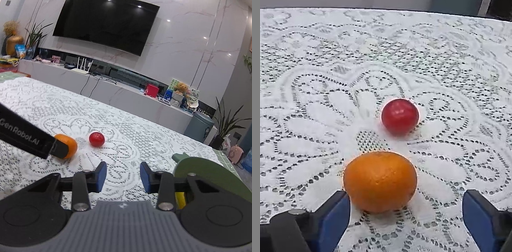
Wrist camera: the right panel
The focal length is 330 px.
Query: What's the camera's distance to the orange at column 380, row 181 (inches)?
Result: 7.5
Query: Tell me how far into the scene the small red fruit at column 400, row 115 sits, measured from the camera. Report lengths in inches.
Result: 10.3
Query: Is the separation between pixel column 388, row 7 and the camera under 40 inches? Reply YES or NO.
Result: NO
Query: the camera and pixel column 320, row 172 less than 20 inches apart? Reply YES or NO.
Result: YES
